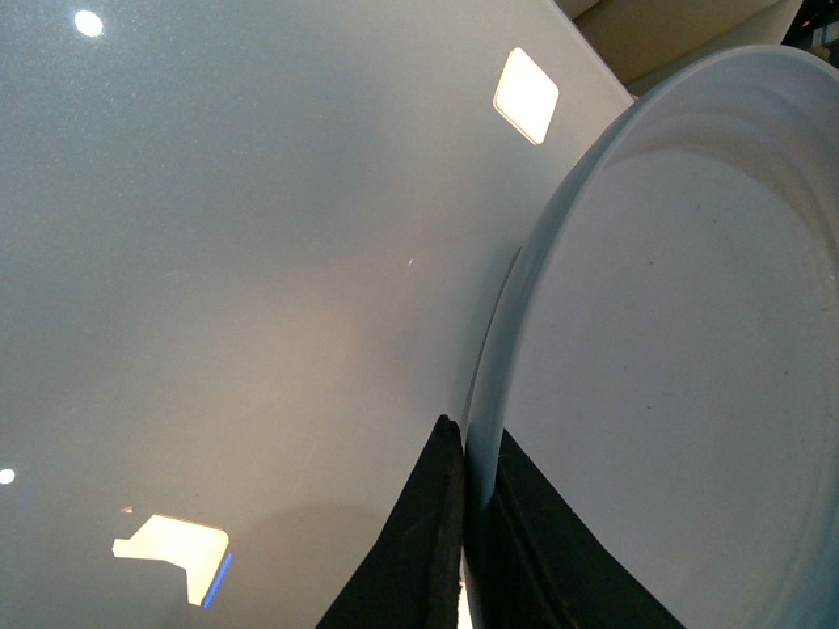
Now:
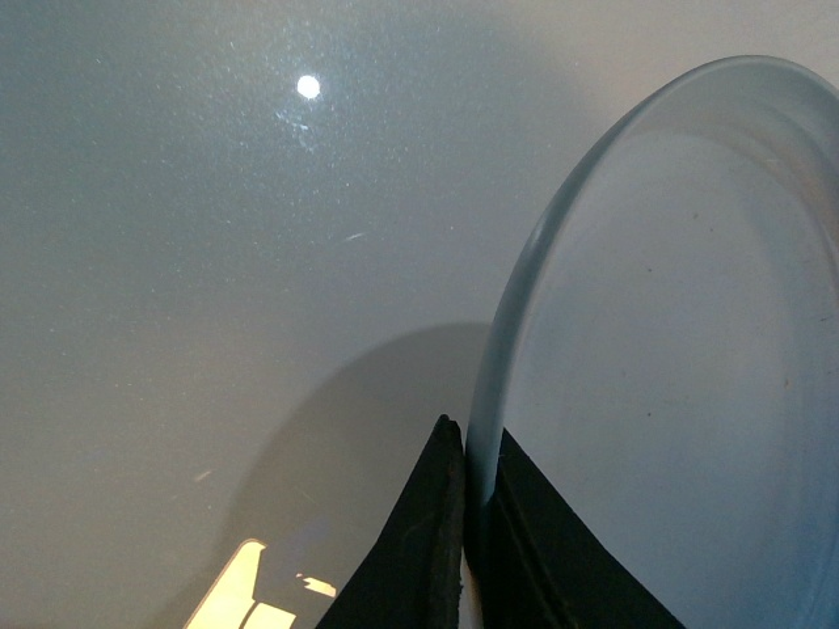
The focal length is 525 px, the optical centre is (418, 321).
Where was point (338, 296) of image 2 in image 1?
out of view
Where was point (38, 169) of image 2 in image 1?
out of view
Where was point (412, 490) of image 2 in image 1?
on the gripper
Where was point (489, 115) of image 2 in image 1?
out of view
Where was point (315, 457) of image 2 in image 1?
out of view
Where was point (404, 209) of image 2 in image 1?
out of view
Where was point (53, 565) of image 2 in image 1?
out of view
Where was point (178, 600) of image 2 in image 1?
out of view
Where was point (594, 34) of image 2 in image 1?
out of view
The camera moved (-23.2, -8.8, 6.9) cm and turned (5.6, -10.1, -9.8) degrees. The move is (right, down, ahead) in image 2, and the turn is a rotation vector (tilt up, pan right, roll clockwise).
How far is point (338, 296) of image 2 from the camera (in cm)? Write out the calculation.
Match in image 1: out of view, so can't triangulate
Depth: about 20.3 cm
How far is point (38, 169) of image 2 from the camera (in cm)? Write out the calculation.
Match in image 1: out of view, so can't triangulate
Depth: about 16.7 cm
